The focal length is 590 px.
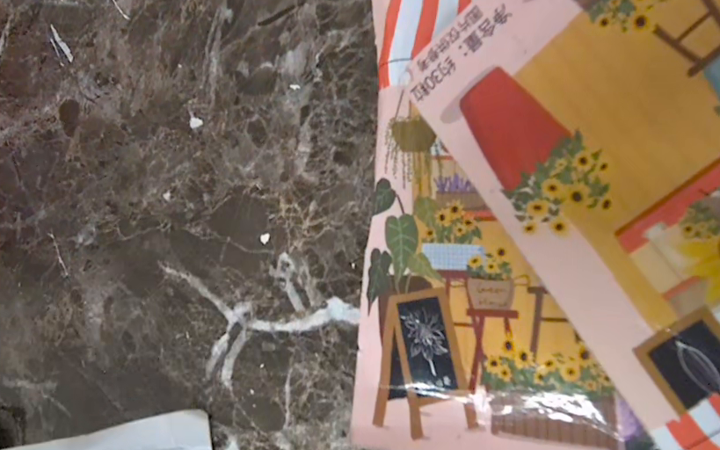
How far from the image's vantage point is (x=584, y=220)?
0.142 m

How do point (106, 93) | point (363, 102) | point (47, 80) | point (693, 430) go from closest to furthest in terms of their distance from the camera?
point (693, 430) < point (363, 102) < point (106, 93) < point (47, 80)

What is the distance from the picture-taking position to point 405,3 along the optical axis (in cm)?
17.6

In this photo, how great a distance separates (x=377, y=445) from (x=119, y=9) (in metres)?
0.209

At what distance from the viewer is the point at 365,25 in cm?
19.6

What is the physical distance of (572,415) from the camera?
5.97 inches

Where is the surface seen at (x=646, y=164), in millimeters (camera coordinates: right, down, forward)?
(64, -13, 136)

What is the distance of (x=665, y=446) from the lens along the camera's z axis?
13.5 cm

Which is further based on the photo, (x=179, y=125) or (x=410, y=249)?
(x=179, y=125)

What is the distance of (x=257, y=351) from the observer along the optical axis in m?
0.213

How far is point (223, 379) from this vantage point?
0.221 meters

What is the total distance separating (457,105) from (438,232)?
0.114 ft

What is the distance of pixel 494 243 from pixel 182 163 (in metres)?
0.134

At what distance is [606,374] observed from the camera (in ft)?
0.491

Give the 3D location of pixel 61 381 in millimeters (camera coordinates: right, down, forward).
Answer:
(-141, 69, 273)

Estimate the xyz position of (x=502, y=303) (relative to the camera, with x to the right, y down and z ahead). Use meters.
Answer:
(0.038, 0.020, 0.161)

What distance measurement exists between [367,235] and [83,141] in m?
0.158

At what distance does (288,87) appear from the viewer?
0.692 ft

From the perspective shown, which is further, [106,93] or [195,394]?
[106,93]

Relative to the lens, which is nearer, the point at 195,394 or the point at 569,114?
the point at 569,114

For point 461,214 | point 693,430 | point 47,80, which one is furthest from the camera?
point 47,80

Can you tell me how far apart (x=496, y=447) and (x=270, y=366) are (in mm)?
86
